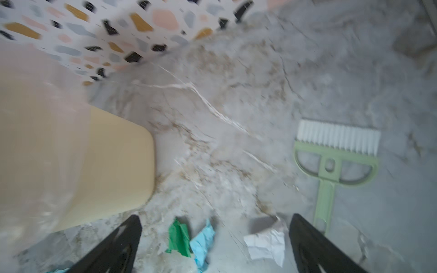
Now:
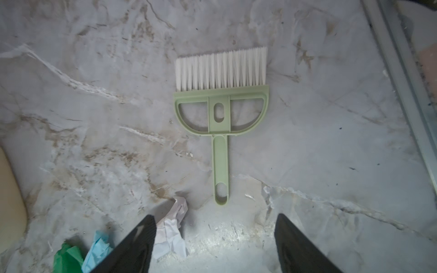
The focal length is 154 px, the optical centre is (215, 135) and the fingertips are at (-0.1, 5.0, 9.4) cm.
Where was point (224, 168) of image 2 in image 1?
[326, 208]
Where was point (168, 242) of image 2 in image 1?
[270, 249]
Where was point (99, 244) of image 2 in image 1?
[209, 229]
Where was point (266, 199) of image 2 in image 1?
[361, 247]
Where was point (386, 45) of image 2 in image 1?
out of view
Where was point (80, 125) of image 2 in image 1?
[213, 141]
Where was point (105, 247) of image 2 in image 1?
[213, 233]
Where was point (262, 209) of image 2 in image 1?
[357, 254]
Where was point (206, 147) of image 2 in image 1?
[312, 187]
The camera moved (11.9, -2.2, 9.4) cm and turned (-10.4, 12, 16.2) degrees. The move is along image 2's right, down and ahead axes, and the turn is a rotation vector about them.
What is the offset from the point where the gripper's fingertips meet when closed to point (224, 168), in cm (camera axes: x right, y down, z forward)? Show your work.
Same point in image 1: (326, 208)
Lens distortion: small
Without the rotation = (326, 208) rotated by (10.4, -12, -16.2) degrees = (289, 146)
Disparity in x = 289 - 224 = 65 px
Pixels from centre = 289 - 215 = 74 px
Depth = (focal length * move right - pixels from centre * move ahead) / disparity = (154 * 11.9 - 74 * 9.4) / 65 = (1832.6 - 695.6) / 65 = 1137 / 65 = 17.5 cm
Right of the camera: about 1.0 cm
Down from the camera: about 3.5 cm
From the fingertips = (right, down, depth) - fingertips = (1.0, 3.5, 17.5) - (-0.1, 5.0, 9.4) = (1.1, -1.5, 8.1) cm
Between the fingers? no
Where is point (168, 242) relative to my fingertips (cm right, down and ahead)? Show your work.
Same point in image 1: (270, 249)
Lens distortion: small
Without the rotation = (270, 249) rotated by (10.4, -12, -16.2) degrees = (254, 193)
Disparity in x = 254 - 168 = 86 px
Pixels from centre = 254 - 215 = 39 px
Depth = (focal length * move right - pixels from centre * move ahead) / disparity = (154 * 11.9 - 39 * 9.4) / 86 = (1832.6 - 366.6) / 86 = 1466 / 86 = 17.0 cm
Right of the camera: about -5.1 cm
Down from the camera: about 11.1 cm
From the fingertips = (right, down, depth) - fingertips = (-5.1, 11.1, 17.0) - (-0.1, 5.0, 9.4) = (-5.0, 6.1, 7.6) cm
Between the fingers? no
